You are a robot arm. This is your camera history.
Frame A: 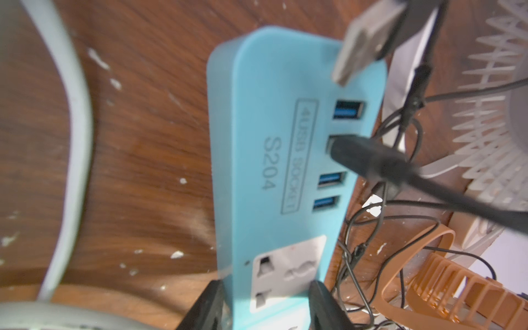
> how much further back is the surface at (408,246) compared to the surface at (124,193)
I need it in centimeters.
16.8 centimetres
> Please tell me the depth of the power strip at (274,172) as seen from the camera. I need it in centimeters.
6.0 centimetres
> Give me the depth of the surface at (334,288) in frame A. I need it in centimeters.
19.1 centimetres
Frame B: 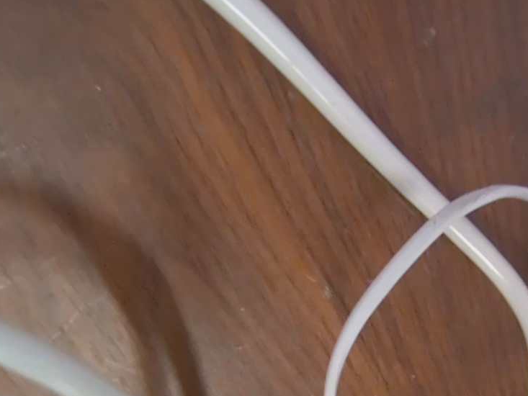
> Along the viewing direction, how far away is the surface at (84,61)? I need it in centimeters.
12.5 centimetres
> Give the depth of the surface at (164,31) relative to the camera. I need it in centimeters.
12.7 centimetres
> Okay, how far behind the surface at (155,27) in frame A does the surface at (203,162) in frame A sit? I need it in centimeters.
2.5 centimetres
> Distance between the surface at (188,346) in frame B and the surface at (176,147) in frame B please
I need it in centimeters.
5.3 centimetres
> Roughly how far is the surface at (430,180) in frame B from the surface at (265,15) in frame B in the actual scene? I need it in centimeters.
6.6 centimetres
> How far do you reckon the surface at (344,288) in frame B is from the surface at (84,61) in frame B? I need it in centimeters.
8.7 centimetres
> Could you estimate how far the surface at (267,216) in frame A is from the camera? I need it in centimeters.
6.6 centimetres
